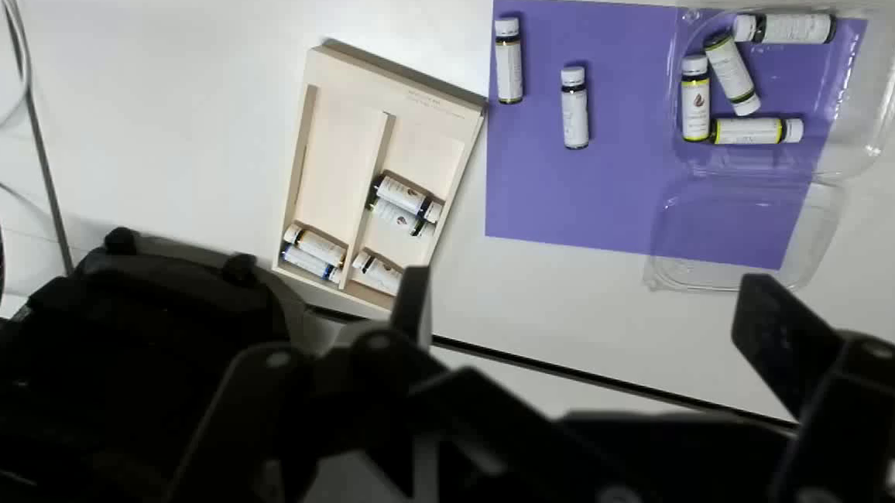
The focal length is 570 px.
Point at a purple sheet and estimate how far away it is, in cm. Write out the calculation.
Position in the image: (588, 198)
Edges: (661, 254), (679, 8)
Size in the image = √((679 - 661)² + (254 - 8)²) = 247 px
Physical size ≈ 25.8 cm
Depth = focal length · physical size / size in the image = 570 · 25.8 / 247 = 59.5 cm
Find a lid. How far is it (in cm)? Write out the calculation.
Position in the image: (705, 200)
Edges: (652, 231), (830, 239)
Size in the image = √((830 - 652)² + (239 - 231)²) = 178 px
Physical size ≈ 17.9 cm
Depth = focal length · physical size / size in the image = 570 · 17.9 / 178 = 57.3 cm
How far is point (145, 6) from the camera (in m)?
0.59
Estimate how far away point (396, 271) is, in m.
0.69
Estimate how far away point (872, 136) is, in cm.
53.6
